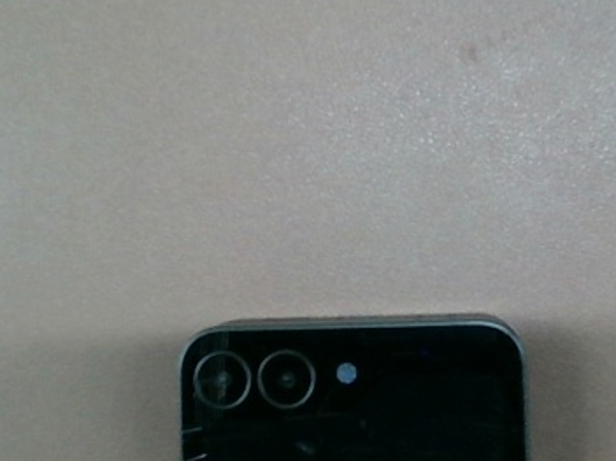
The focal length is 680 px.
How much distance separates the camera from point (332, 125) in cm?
15.2

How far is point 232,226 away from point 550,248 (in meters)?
0.070

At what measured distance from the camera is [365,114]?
151 mm

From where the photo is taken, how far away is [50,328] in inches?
6.45

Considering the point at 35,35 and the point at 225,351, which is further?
the point at 35,35

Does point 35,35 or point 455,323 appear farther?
point 35,35

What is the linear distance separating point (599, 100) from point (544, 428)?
0.073 m

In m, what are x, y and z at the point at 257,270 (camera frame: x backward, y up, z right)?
(-0.155, -0.009, -0.011)

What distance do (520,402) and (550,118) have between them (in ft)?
0.200

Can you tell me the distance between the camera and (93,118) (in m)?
0.163

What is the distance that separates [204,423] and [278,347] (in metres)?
0.021

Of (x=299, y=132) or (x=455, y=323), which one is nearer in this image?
(x=455, y=323)

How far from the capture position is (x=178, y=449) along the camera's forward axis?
158mm

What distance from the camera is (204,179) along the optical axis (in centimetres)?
15.8

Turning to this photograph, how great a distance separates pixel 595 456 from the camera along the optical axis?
14.0 cm

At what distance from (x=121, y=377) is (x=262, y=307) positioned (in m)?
0.036

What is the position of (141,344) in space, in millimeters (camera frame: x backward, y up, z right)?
(-160, -26, -37)

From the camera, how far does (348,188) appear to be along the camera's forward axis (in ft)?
0.496

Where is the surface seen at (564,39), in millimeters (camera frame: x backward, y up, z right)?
(-142, 42, 56)

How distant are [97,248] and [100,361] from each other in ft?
0.085

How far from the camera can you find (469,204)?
146mm
